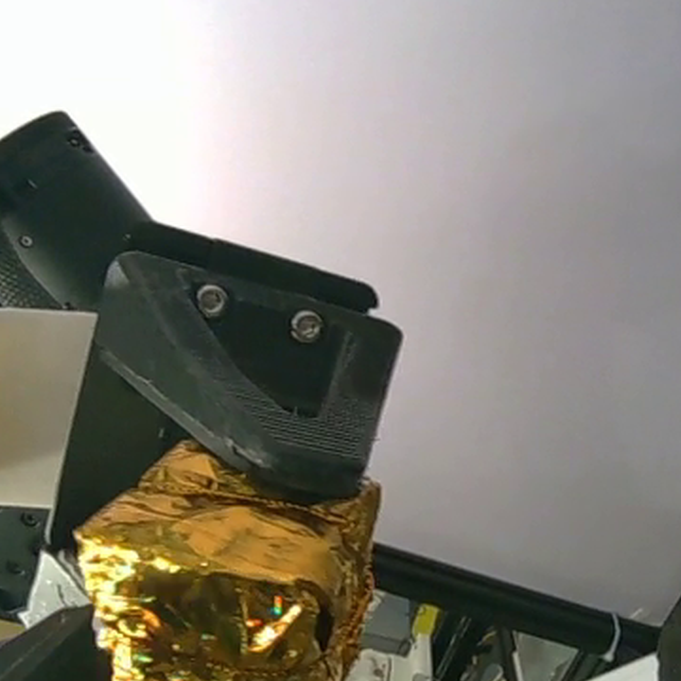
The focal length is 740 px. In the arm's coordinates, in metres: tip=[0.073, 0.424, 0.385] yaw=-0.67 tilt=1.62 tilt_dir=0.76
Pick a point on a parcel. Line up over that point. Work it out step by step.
Parcel: at (231, 621)
Where the gripper would land: (386, 644)
Offset right in the image ≈ 0.003 m
Offset up in the image ≈ -0.008 m (measured in the arm's xy plane; from this camera angle, the point appears above the landing spot)
Image right, in the arm's axes = (cos(yaw), sin(yaw)) = (cos(-0.67), sin(-0.67)) = (0.784, -0.621)
Image up, in the arm's axes = (-sin(yaw), cos(yaw)) = (0.621, 0.784)
Move = offset right · image right + offset up · image up = 0.003 · (0.784, -0.621) + (-0.008) · (0.621, 0.784) = (-0.003, -0.008) m
Target = tip + move = (0.073, 0.424) + (-0.003, -0.008) = (0.070, 0.416) m
Length of the move = √((-0.003)² + (-0.008)²) = 0.009 m
Lined up before the move (within 0.02 m)? 0.009 < 0.02, so yes
